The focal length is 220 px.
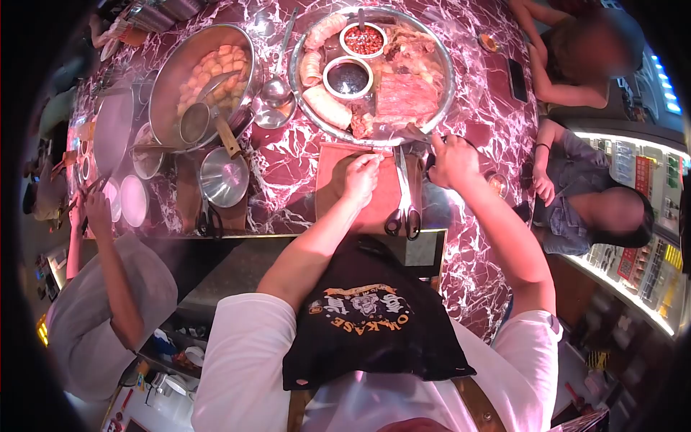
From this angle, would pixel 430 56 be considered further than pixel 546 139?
No

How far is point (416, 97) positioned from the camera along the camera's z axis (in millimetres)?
466

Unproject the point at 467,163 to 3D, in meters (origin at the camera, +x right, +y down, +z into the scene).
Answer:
(0.203, -0.115, 0.368)

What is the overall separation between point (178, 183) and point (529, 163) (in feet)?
3.826

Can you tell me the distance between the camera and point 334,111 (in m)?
0.470

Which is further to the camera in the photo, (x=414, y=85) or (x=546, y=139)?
(x=546, y=139)

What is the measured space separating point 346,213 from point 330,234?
0.058m

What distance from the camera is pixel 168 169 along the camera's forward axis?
0.491 m

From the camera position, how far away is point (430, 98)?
476 mm

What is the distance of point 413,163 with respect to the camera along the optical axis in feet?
1.760

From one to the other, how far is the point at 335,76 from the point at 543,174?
675 mm

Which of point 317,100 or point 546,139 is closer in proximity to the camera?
point 317,100

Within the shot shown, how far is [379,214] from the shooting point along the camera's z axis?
585mm

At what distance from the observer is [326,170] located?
1.770 feet

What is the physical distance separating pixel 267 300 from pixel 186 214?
493 mm

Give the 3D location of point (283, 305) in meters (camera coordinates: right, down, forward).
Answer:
(-0.112, 0.119, 0.299)

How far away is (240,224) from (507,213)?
2.055 feet

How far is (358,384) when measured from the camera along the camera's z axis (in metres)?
0.186

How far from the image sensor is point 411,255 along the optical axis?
1.549 m

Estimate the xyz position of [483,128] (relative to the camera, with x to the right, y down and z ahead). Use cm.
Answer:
(37.1, -28.6, 54.0)

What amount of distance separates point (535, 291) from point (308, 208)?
542 millimetres
